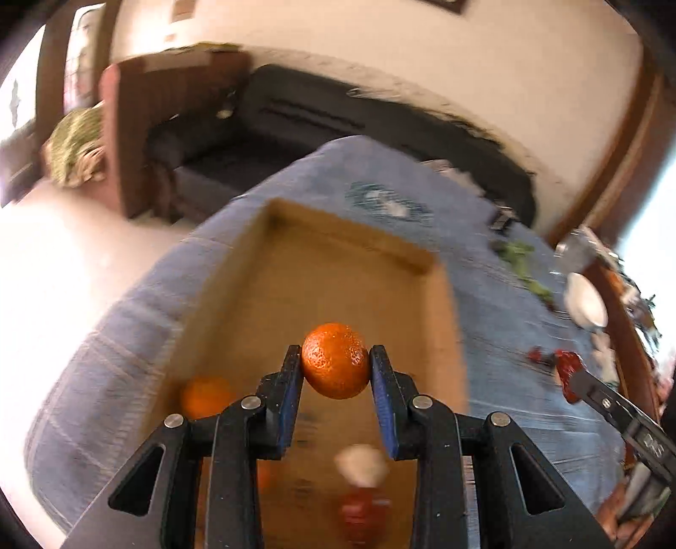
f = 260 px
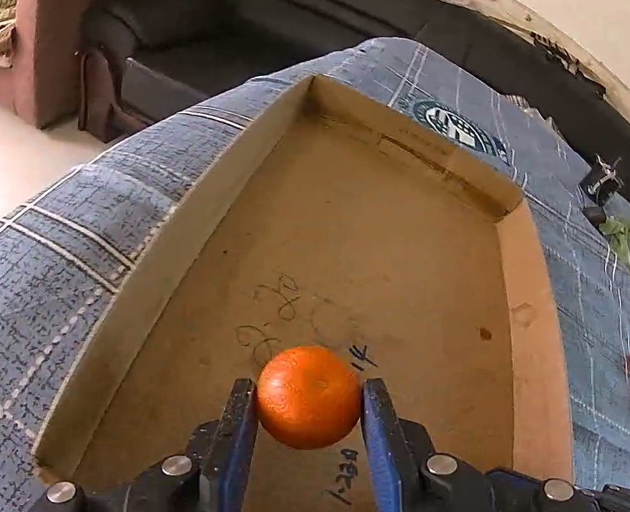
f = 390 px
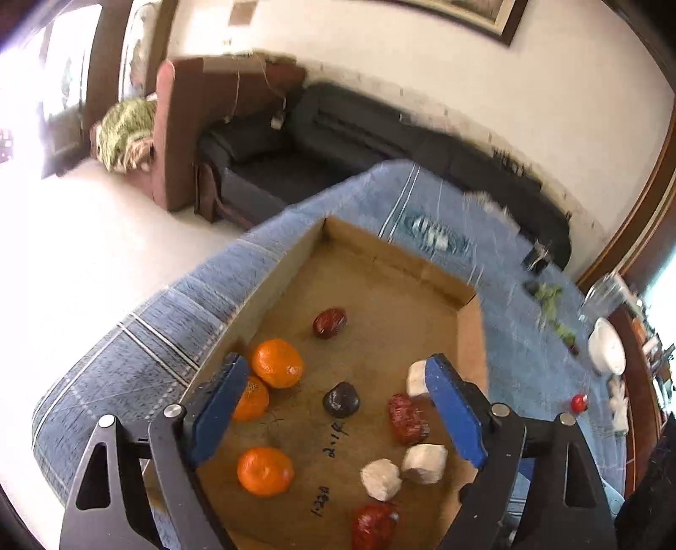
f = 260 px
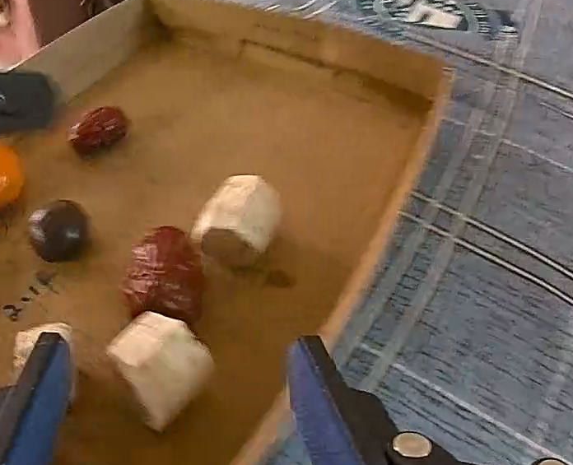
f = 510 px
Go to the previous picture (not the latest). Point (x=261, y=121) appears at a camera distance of 123 centimetres.
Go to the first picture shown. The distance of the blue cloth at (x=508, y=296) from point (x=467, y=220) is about 21 centimetres.
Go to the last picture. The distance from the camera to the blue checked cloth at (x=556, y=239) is 23 centimetres.
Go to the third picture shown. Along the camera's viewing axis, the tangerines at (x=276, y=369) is 16 centimetres out.
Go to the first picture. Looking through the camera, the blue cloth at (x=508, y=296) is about 36 centimetres away.
